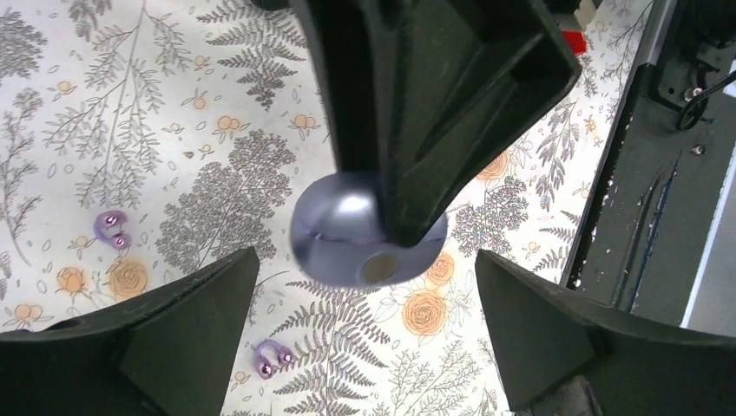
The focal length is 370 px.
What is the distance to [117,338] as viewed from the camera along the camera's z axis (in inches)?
2.66

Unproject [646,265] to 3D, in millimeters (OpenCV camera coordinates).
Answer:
(265, 52, 354)

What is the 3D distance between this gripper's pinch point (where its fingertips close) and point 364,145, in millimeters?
45

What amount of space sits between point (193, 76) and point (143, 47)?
1.66 inches

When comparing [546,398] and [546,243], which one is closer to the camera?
[546,398]

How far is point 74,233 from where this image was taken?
27.8 centimetres

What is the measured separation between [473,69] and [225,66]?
249 mm

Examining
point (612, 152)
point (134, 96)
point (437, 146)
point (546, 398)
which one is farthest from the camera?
point (612, 152)

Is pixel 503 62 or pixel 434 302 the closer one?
pixel 503 62

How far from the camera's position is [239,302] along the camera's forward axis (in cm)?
13.0

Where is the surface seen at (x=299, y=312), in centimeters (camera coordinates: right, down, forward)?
(-5.7, 8.2, 30.5)

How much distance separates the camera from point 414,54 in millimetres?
92

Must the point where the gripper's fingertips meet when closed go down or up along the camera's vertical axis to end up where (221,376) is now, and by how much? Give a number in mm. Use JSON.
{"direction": "down", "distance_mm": 33}

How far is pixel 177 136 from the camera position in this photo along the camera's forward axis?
11.43 inches

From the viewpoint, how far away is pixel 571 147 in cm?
34.5

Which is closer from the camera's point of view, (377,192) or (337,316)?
(377,192)

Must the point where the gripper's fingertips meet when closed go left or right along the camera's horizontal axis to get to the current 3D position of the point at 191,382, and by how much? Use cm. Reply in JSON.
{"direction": "left", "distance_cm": 4.4}

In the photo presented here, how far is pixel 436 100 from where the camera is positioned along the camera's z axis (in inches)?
4.22

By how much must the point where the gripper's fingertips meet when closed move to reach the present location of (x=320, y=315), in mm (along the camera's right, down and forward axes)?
(-38, 66, 159)

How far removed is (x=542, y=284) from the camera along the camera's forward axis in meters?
0.106

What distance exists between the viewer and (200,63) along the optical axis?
29.3cm

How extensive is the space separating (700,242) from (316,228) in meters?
0.419

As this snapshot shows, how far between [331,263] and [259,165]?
0.193 m

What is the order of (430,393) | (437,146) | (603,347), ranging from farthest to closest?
(430,393) → (437,146) → (603,347)

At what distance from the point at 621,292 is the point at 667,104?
0.187 metres

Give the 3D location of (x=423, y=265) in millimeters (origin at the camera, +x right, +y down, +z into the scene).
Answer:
(22, 21, 149)

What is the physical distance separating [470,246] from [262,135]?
0.200 m
